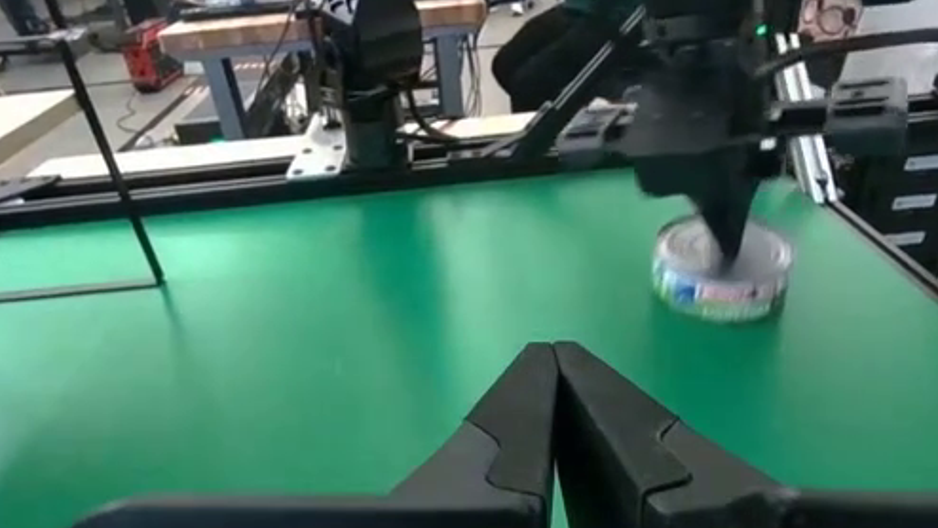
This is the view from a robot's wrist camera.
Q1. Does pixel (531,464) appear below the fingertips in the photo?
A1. Yes

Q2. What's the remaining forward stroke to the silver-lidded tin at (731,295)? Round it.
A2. 25 centimeters

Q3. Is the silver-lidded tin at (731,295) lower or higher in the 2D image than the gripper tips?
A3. Higher

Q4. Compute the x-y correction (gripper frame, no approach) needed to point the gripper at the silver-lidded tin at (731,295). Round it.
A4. Right 13 centimeters, then down 9 centimeters

